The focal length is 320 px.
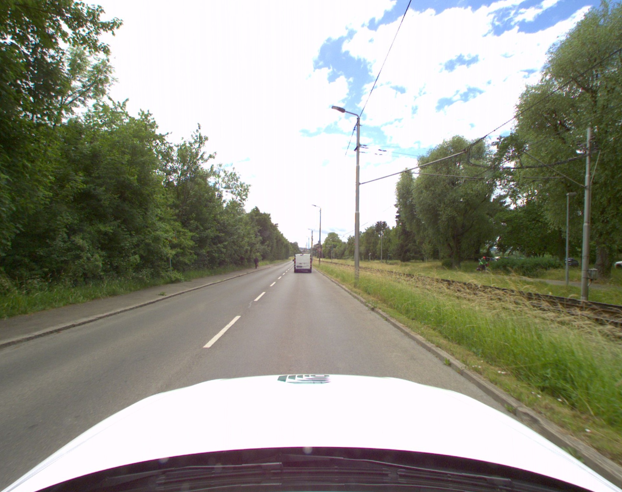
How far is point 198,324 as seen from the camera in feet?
23.4

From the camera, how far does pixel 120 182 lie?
13504mm

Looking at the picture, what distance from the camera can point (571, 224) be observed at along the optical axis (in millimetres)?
24461

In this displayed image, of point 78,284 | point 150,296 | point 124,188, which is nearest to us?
point 78,284

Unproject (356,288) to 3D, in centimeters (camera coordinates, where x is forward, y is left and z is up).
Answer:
(1442, -205, -191)

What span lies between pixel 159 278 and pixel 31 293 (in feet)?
22.2

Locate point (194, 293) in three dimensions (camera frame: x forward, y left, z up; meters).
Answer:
(13.66, 5.12, -2.06)

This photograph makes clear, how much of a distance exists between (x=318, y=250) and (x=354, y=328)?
3983 centimetres

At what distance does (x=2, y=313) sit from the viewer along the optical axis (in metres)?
7.25

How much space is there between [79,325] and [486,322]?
28.0 ft

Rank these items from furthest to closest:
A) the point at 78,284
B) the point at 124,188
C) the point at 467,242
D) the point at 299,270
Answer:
1. the point at 467,242
2. the point at 299,270
3. the point at 124,188
4. the point at 78,284

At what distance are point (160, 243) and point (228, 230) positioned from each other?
13.9 m

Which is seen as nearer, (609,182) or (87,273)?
(87,273)

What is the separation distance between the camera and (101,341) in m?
5.64

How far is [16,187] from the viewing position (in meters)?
8.03

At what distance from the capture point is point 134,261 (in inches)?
532

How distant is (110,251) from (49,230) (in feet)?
8.40

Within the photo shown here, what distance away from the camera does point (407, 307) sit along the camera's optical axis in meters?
7.96

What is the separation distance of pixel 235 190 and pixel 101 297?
2969 centimetres

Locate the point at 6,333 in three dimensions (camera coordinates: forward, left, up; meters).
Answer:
(5.93, 5.95, -1.69)

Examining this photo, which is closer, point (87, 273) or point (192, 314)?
point (192, 314)

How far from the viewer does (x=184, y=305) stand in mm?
9946

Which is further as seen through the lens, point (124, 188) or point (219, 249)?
point (219, 249)
